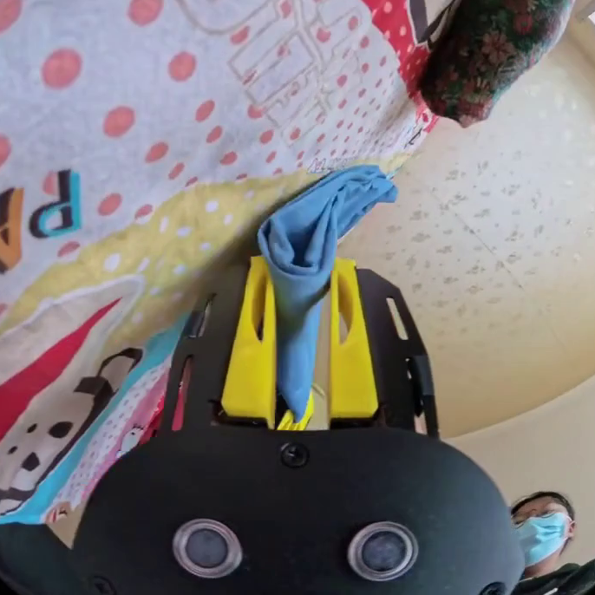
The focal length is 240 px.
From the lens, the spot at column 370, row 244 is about 54 inches away.
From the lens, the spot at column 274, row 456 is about 2 inches away.
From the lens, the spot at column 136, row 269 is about 3 inches away.
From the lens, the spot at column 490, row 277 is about 45 inches away.
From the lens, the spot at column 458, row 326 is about 56 inches away.
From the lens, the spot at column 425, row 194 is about 42 inches away.
